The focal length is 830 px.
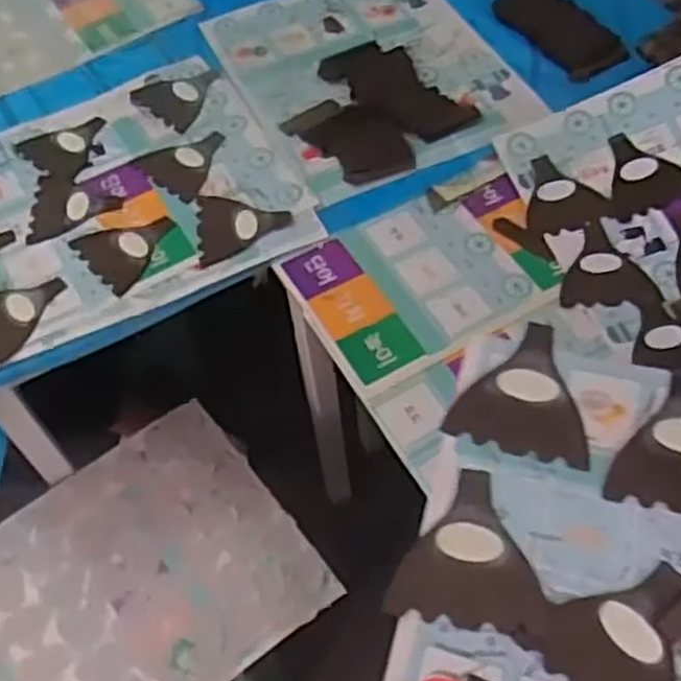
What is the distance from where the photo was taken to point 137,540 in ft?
3.731

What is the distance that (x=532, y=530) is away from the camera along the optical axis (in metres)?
0.640

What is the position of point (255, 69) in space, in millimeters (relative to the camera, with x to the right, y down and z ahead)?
(-124, -397, 1208)

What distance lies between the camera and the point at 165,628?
1.081m

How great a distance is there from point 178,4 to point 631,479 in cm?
103.3

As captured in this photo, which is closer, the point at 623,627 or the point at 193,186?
the point at 623,627

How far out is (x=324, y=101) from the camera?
3.788ft

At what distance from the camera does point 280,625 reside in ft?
3.547

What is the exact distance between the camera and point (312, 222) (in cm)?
105.3

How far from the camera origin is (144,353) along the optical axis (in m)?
1.532

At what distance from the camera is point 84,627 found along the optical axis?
109.1cm

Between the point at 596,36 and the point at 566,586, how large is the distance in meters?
0.823

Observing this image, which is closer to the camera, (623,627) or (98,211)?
(623,627)

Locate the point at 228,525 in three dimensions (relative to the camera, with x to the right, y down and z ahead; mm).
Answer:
(-154, 254, 1139)

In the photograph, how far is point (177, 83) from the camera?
120.7 centimetres

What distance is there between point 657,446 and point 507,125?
1.886 ft

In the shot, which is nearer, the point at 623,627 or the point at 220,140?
the point at 623,627

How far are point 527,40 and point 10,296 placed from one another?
0.800 m

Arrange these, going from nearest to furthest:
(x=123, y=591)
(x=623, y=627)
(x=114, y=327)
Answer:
(x=623, y=627)
(x=114, y=327)
(x=123, y=591)

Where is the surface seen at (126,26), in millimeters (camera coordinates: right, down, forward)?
(-334, -490, 1290)

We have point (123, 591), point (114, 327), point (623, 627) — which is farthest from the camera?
point (123, 591)

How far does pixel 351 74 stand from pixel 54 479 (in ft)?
2.368

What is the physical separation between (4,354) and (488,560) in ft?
2.097
